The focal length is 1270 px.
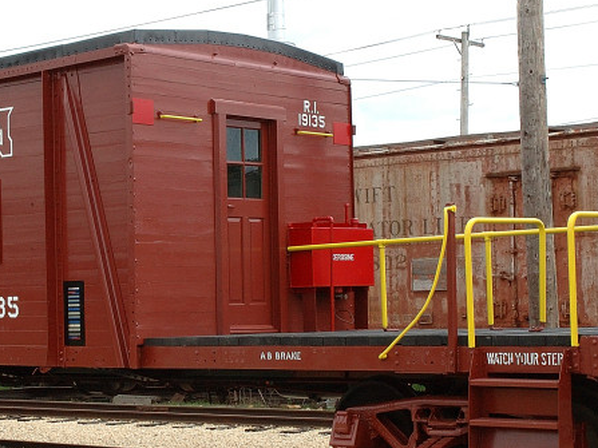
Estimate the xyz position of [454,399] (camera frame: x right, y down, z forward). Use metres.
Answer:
(1.12, 1.27, 9.27)

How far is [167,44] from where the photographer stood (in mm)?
10900

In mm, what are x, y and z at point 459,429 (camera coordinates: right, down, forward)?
(1142, 1469, 9113)

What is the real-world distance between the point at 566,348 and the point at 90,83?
4.70 metres

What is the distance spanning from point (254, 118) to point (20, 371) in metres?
3.58

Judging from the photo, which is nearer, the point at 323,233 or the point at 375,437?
the point at 375,437

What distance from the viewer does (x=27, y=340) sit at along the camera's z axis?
11.3m

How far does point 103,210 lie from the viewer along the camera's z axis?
10692mm

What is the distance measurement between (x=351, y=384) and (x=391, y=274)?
336 inches

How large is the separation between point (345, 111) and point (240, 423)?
484 cm

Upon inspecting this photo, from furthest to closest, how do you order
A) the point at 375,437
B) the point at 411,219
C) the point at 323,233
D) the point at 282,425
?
the point at 411,219 → the point at 282,425 → the point at 323,233 → the point at 375,437

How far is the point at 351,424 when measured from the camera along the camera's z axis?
9709 mm

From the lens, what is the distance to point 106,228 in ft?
35.0

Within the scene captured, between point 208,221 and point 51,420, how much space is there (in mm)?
7044

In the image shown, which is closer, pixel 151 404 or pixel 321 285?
pixel 321 285

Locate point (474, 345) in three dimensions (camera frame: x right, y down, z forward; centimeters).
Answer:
(123, 86, 905)

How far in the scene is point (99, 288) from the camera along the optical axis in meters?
10.7

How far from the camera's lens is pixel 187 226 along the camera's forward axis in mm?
10857

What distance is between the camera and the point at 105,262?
10.6 meters

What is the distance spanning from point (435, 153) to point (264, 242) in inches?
285

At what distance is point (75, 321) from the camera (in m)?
11.0

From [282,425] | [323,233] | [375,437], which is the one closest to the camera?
[375,437]
